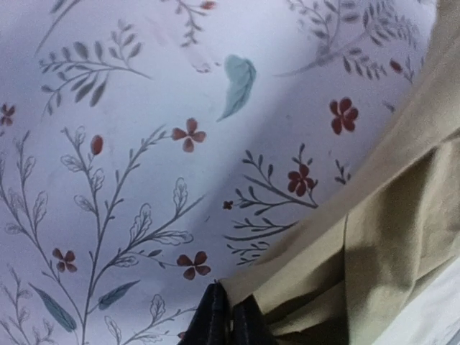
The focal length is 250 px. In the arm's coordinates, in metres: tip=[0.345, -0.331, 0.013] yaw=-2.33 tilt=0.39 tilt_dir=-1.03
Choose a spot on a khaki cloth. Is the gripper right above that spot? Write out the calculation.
Khaki cloth: pixel (336, 287)
Spot straight below the gripper: (228, 293)
Offset right in the image ≈ 0.055 m
Offset up in the image ≈ -0.010 m (measured parallel to the ground, though from here the point appears above the landing spot)
Image right, in the arm's axes = (cos(yaw), sin(yaw)) = (cos(-2.33), sin(-2.33)) = (-0.688, -0.725)
Image up, in the arm's axes = (-sin(yaw), cos(yaw)) = (0.725, -0.688)
Move = offset right · image right + offset up · image up = 0.055 · (-0.688, -0.725) + (-0.010) · (0.725, -0.688) = (-0.045, -0.033) m
New position = tip + move = (0.345, -0.331) + (-0.045, -0.033) = (0.300, -0.364) m
Distance to move = √((-0.045)² + (-0.033)²) = 0.056 m
Lined up (within 0.02 m)? 0.056 ≥ 0.02, so no
